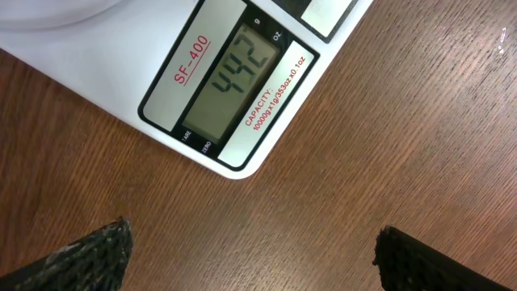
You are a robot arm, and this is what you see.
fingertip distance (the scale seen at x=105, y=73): 9.3 cm
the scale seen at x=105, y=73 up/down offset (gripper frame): 5.1 cm up
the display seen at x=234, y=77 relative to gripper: 1.0 cm left, then 4.8 cm up, then 4.8 cm forward
